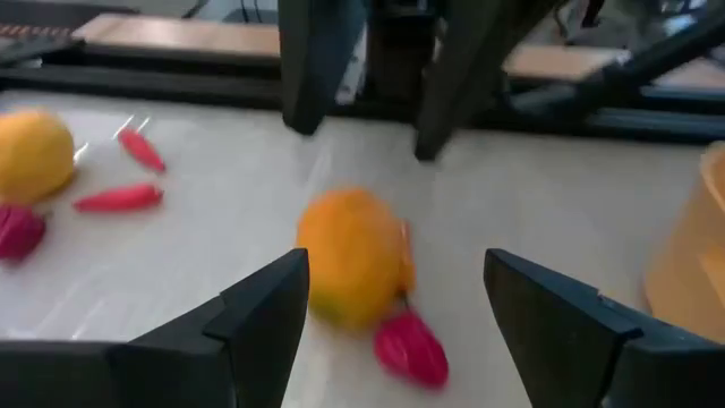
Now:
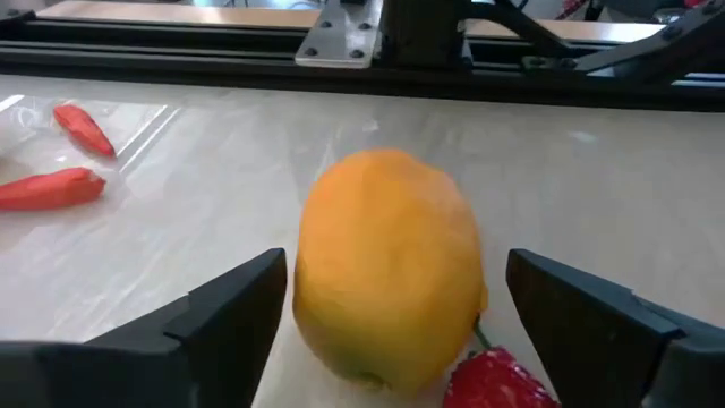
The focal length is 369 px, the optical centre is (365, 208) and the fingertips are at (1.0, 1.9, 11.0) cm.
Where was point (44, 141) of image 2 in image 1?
[111, 155]
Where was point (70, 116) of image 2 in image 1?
[131, 137]
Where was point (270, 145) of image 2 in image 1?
[278, 162]
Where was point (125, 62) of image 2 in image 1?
[165, 86]
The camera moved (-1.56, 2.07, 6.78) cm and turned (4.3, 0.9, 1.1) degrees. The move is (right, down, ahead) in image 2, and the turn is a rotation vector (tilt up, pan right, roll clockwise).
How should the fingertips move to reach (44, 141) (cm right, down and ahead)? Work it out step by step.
Same point in image 1: (111, 155)
Lens distortion: small
With the camera's turn undone = (111, 155) rotated by (-4.3, -0.9, -1.1) degrees = (104, 188)
Parallax in x = 104 - 44 = 60 px
Pixels from centre = 104 - 365 = -261 px
Depth = (focal length · move right - pixels from centre · move ahead) / parallax = (369 · (-1.56) - (-261) · 6.78) / 60 = (-575.64 - (-1769.58)) / 60 = 1193.94 / 60 = 19.9 cm
Right of the camera ≈ -17.6 cm
Down from the camera ≈ -3.6 cm
From the fingertips = (right, down, depth) - fingertips = (-17.6, -3.6, 19.9) - (1.0, 1.9, 11.0) = (-18.6, -5.5, 8.9) cm
Between the fingers? no
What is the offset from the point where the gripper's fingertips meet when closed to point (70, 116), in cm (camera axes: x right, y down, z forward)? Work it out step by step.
Same point in image 1: (131, 137)
Lens distortion: small
With the camera's turn undone = (131, 137) rotated by (-4.3, -0.9, -1.1) degrees = (124, 169)
Parallax in x = 124 - 70 = 54 px
Pixels from centre = 124 - 365 = -241 px
Depth = (focal length · move right - pixels from centre · move ahead) / parallax = (369 · (-1.56) - (-241) · 6.78) / 54 = (-575.64 - (-1633.98)) / 54 = 1058.34 / 54 = 19.6 cm
Right of the camera ≈ -15.9 cm
Down from the camera ≈ -5.0 cm
From the fingertips = (right, down, depth) - fingertips = (-15.9, -5.0, 19.6) - (1.0, 1.9, 11.0) = (-16.9, -6.9, 8.6) cm
Between the fingers? no
